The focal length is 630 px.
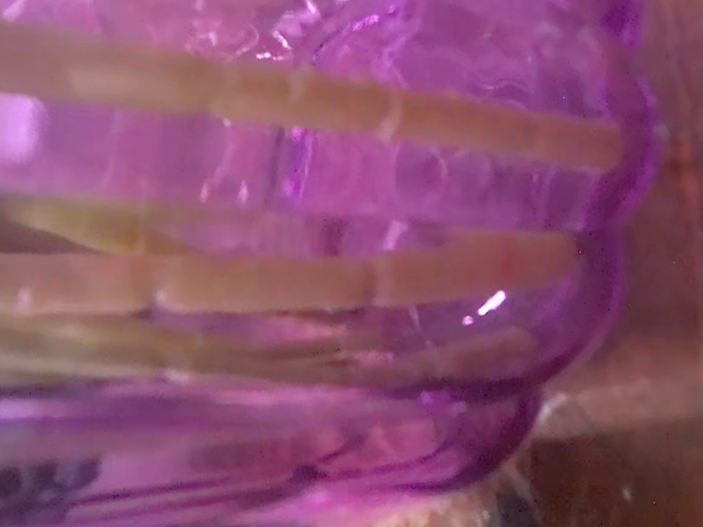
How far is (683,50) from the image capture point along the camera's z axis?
7.8 centimetres

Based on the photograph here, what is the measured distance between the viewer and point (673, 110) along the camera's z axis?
0.080m

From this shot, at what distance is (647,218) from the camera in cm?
8.3

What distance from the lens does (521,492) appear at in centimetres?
10.1

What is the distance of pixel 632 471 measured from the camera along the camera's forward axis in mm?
87

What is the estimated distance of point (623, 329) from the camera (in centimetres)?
8.7

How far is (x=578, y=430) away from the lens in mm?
93
